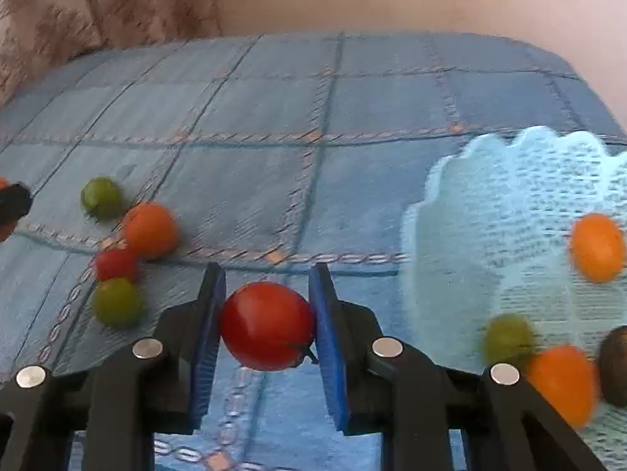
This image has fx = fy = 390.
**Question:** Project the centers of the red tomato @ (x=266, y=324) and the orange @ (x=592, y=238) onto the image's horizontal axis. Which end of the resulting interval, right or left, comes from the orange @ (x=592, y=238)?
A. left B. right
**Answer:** B.

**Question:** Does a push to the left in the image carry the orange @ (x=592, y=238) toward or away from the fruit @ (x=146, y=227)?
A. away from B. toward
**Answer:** B.

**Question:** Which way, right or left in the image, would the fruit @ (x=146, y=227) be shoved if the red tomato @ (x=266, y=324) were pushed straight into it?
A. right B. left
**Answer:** B.

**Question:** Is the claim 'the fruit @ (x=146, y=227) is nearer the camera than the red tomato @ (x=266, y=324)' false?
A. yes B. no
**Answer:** A.

